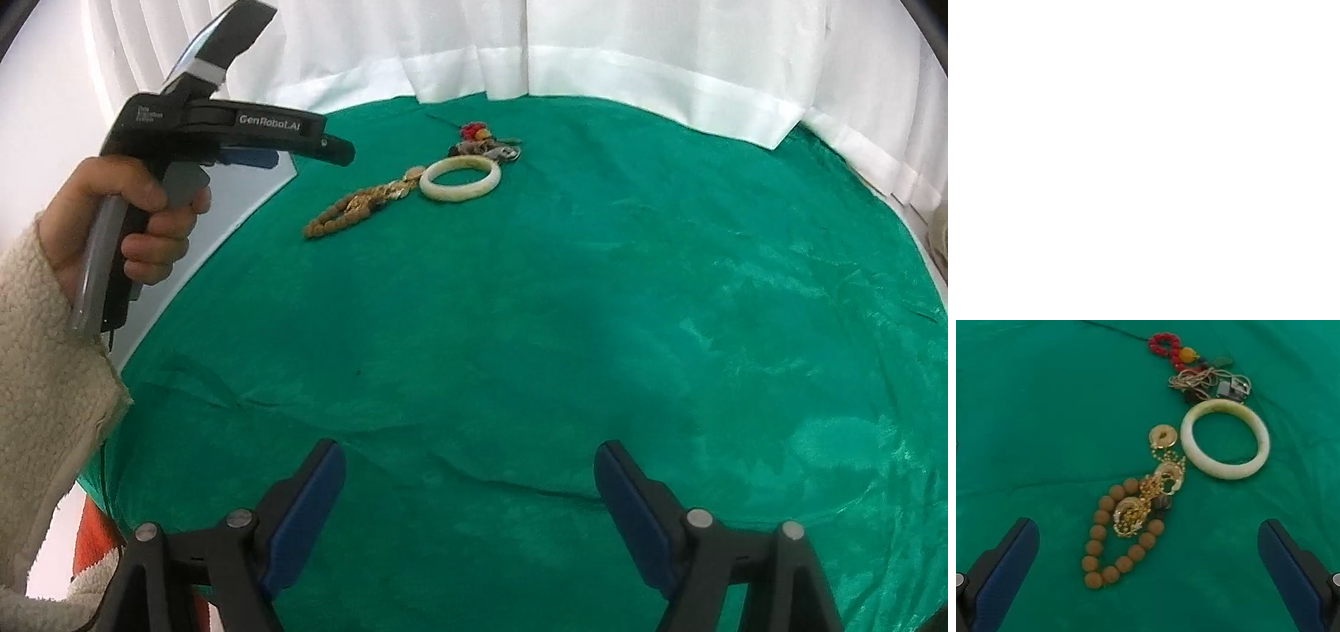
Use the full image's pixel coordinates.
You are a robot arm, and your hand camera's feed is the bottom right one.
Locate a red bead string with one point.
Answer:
[1165,348]

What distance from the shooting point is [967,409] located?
0.24 metres

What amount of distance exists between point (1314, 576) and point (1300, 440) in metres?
0.21

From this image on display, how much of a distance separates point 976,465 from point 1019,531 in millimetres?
165

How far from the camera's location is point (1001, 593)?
0.249 feet

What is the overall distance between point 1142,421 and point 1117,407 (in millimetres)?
28

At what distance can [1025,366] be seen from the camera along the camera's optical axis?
27.0 cm

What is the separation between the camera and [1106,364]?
27.6cm

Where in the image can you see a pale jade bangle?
[1225, 439]

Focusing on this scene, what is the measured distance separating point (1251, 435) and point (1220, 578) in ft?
0.43

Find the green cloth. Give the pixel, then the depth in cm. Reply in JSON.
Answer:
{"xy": [1331, 506], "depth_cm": 21.3}

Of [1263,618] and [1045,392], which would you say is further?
[1045,392]

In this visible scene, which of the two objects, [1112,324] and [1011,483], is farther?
[1112,324]

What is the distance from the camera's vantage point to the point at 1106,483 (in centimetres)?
21.9

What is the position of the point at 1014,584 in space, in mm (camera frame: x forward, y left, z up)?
(87, 48, -41)

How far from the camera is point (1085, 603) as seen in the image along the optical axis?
178 mm

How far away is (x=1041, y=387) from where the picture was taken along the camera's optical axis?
0.849 ft

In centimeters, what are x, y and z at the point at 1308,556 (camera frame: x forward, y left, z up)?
(8.1, -5.4, -2.9)

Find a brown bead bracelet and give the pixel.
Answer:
(1114, 542)

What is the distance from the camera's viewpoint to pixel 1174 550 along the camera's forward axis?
198 mm
